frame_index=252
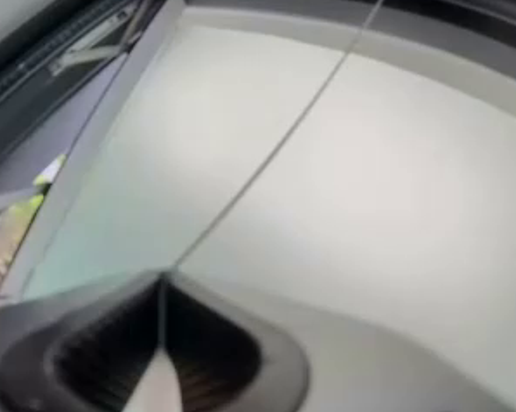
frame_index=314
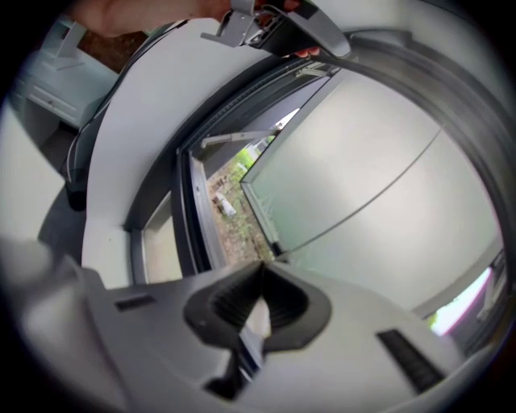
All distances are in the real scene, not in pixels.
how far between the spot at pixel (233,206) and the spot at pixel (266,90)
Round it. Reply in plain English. Looks like 190 cm.
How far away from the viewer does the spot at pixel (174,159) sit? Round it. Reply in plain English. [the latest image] I'd say 37 cm.
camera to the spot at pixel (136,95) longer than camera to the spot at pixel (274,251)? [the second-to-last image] yes
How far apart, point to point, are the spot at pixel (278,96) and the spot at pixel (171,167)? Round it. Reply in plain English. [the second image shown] ~47 cm
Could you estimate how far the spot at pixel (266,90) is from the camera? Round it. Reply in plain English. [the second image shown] 29 cm.
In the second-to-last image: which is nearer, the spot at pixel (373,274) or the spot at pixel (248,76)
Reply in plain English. The spot at pixel (373,274) is nearer.
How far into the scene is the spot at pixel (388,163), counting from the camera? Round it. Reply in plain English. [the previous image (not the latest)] I'd say 31 cm.
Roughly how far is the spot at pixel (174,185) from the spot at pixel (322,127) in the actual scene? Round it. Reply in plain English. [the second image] approx 53 cm
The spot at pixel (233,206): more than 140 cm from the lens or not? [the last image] yes
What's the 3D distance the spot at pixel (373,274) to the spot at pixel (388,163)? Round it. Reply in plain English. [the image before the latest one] I'd say 12 cm.
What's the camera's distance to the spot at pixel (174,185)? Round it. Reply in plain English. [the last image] About 31 cm.
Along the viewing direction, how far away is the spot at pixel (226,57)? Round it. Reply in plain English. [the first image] The camera is 39 cm from the spot at pixel (226,57).
